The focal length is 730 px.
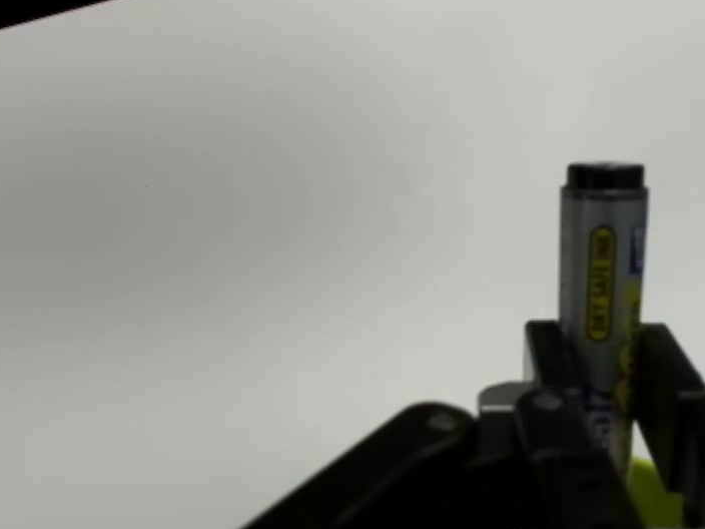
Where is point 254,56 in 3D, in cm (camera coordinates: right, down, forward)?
(-5.0, -11.0, 40.6)

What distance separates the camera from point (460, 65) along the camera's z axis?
1.314 feet

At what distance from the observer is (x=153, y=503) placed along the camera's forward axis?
287 mm

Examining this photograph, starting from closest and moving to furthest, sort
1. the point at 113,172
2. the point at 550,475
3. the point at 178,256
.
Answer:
the point at 550,475, the point at 178,256, the point at 113,172

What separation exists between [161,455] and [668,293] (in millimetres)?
229

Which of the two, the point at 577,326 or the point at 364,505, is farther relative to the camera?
the point at 577,326

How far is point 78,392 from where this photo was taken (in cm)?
31.1

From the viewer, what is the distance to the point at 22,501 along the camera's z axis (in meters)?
0.29

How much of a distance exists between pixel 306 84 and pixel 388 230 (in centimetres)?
10.0

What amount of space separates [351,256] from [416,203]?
42 millimetres

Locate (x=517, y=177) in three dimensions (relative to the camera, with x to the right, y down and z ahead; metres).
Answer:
(0.082, -0.043, 0.360)

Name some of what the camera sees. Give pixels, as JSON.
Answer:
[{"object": "cup", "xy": [657, 498]}]

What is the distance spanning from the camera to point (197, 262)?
34.0 cm

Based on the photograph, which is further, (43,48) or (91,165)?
(43,48)

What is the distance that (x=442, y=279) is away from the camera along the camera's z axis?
13.07 inches

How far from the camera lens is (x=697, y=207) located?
13.72 inches

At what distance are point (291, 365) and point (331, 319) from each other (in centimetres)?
2.7

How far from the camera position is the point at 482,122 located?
14.93 inches
